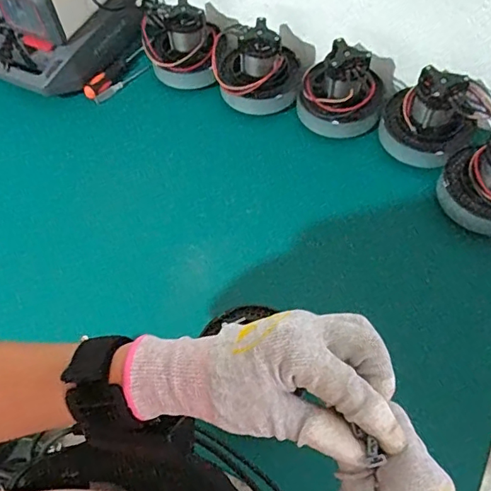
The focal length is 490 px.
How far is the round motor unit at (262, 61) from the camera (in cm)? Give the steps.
Edge pixels: (259, 18), (259, 116)
Actual size ≈ 14.9 cm
Apparent size = 116 - 18 = 98 px
Distance = focal length × actual size / apparent size = 490 × 14.9 / 98 = 74.5 cm
